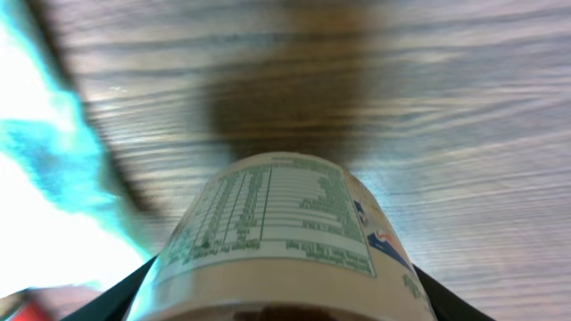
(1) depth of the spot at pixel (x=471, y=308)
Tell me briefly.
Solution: 5.9 cm.
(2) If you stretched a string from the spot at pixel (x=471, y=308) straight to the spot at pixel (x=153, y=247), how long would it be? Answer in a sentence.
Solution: I get 14.2 cm.
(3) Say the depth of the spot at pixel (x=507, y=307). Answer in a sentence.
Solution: I'd say 15.4 cm.
